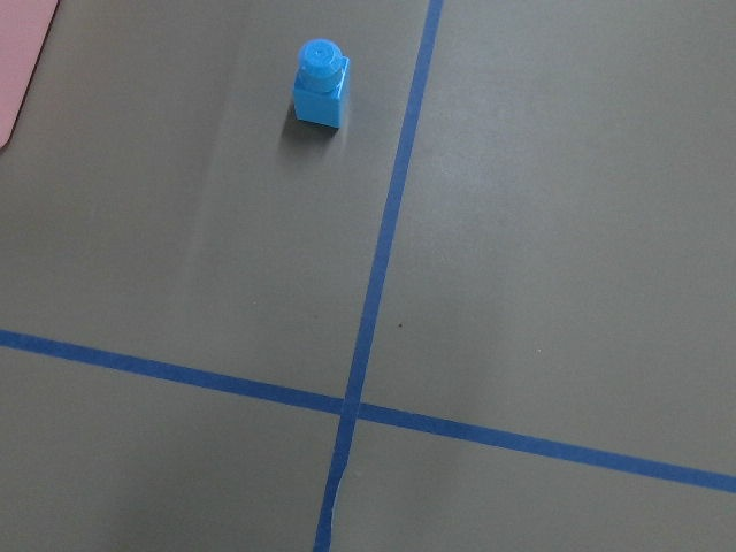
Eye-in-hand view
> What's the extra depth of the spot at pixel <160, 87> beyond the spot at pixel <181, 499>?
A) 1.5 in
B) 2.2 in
B
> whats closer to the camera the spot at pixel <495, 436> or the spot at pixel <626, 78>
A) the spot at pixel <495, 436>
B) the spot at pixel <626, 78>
A
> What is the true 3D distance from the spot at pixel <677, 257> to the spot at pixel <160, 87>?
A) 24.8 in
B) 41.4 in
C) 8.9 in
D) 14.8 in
D
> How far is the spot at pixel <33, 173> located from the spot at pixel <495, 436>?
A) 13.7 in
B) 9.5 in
A
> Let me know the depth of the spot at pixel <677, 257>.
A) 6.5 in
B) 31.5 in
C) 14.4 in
C
